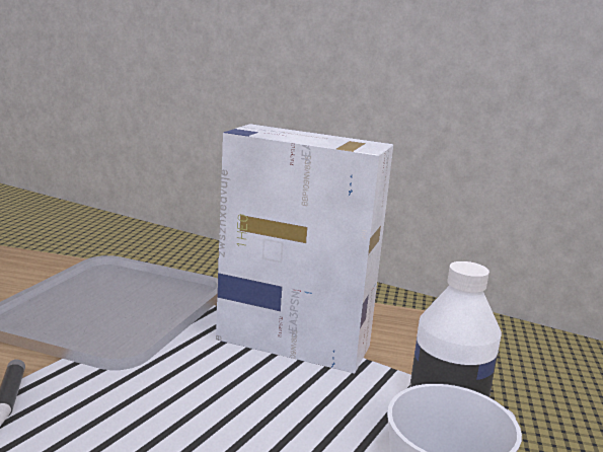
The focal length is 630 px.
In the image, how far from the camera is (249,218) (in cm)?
62.2

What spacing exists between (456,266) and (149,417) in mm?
287

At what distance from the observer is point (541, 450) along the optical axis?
1.999m

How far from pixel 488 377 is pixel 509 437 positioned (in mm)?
57

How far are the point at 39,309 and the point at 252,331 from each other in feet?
0.799

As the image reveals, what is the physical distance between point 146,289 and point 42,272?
147 millimetres

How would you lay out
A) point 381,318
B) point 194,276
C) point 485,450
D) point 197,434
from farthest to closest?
point 194,276 > point 381,318 > point 197,434 > point 485,450

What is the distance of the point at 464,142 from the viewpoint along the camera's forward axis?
282.3cm

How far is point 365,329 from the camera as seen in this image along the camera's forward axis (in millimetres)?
644

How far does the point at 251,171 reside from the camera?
0.608 metres

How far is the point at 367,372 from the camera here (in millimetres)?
635

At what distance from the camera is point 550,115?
2624 millimetres

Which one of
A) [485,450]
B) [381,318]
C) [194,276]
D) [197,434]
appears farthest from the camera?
[194,276]

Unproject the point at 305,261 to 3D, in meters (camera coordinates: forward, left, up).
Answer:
(0.615, -0.004, -0.035)

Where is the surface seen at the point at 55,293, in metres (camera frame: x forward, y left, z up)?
(0.750, 0.286, -0.078)

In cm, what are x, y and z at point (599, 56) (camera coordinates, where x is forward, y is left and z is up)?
(248.3, -119.1, 67.8)

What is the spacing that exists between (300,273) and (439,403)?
0.198 metres

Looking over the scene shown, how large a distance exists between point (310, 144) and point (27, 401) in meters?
0.332

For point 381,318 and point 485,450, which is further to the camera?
point 381,318

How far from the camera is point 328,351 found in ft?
2.078

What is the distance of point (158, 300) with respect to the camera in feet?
2.463

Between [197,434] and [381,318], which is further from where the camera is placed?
[381,318]
